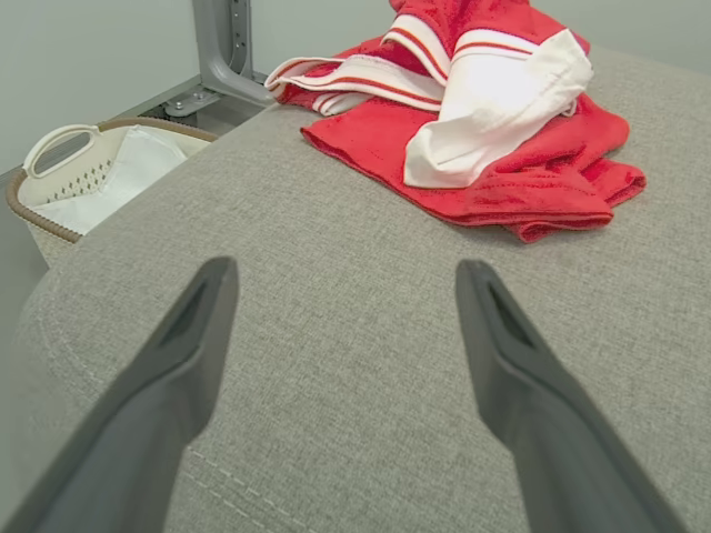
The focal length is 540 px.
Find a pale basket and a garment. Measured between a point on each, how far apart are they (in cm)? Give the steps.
Pale basket: pixel (76, 177), depth ≈ 71.4 cm
Garment: pixel (466, 121), depth ≈ 26.1 cm
Gap across the image ≈ 40.4 cm
Depth gap = 71.4 - 26.1 = 45.3 cm
Total distance = √(gap across the image² + depth gap²) = √(40.4² + 45.3²) = 60.7 cm
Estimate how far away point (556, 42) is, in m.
0.275
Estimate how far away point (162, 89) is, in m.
0.935
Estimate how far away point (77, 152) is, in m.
0.781
